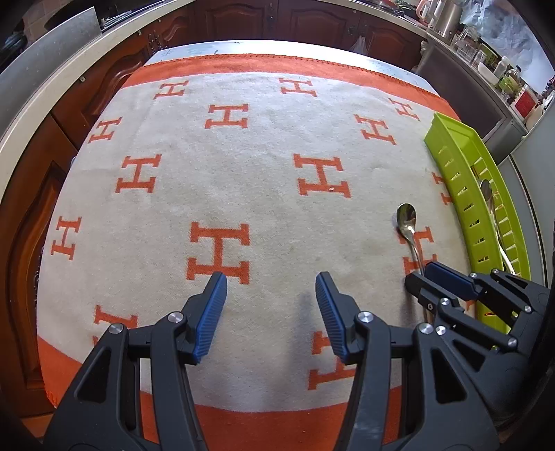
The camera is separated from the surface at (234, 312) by 134 mm.
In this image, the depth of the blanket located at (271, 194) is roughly 173 mm.
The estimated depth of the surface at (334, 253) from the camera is 156 mm.
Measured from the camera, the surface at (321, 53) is 319 mm away.
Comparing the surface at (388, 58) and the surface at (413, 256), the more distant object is the surface at (388, 58).
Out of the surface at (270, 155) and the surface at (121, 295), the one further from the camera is the surface at (270, 155).
